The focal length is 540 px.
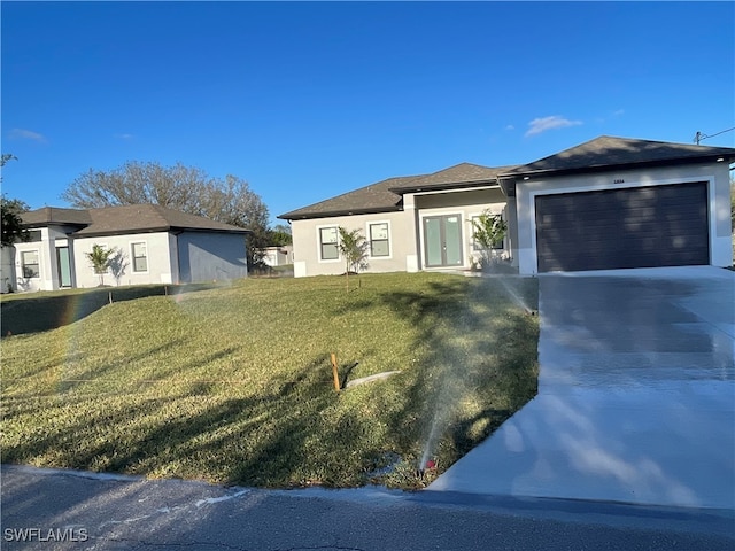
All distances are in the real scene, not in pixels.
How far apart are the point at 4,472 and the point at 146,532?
217 centimetres

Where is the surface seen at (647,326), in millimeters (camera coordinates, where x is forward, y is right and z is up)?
(8250, 4237, -774)

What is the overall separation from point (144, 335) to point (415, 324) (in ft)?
17.5

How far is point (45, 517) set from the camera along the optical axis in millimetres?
3859

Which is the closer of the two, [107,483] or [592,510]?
[592,510]

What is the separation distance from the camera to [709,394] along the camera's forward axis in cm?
543

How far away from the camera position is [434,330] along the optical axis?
9.05 meters

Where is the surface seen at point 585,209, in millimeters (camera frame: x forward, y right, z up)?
(16047, 6413, 1946)

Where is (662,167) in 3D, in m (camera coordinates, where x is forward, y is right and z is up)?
(15.31, 8.28, 3.05)

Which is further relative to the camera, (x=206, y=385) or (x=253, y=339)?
(x=253, y=339)

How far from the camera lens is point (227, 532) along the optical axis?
3482mm

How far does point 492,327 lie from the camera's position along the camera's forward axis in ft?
29.2

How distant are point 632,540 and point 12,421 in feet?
20.9

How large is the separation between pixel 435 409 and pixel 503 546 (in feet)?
7.92

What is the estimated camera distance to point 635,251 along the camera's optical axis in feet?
51.3

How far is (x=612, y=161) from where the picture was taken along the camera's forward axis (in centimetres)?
1542

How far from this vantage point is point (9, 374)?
8.76 meters

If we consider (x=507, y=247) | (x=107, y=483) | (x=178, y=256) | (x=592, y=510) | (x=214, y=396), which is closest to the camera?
(x=592, y=510)

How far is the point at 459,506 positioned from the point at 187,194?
1771 inches

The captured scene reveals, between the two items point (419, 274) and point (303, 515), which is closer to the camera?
point (303, 515)

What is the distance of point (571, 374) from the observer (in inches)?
249

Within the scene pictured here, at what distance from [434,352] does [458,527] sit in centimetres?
434

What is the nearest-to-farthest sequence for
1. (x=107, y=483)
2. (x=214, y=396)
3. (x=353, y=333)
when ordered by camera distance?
(x=107, y=483)
(x=214, y=396)
(x=353, y=333)
